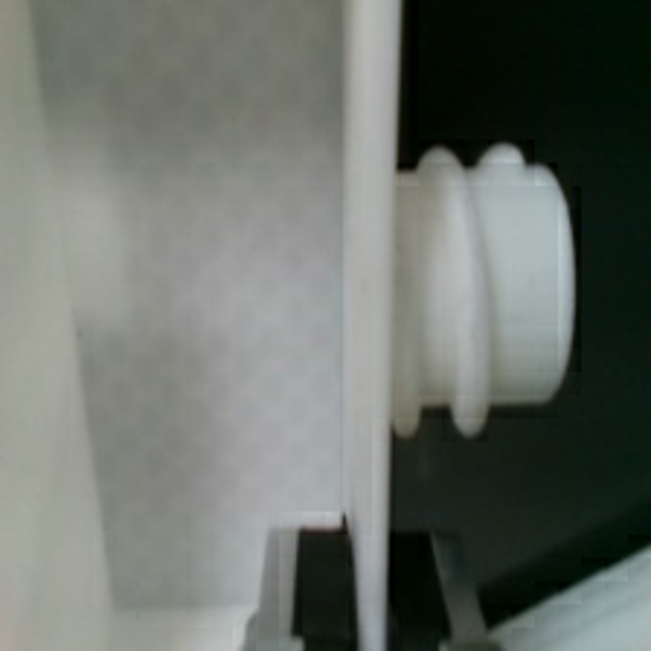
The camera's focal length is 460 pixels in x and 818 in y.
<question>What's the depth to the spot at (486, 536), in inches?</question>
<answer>4.9 in</answer>
